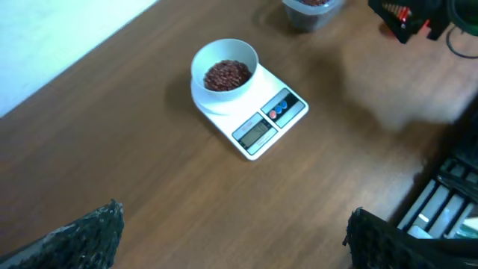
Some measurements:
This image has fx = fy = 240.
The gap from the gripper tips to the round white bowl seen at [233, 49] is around 42cm.
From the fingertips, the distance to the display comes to 35cm.
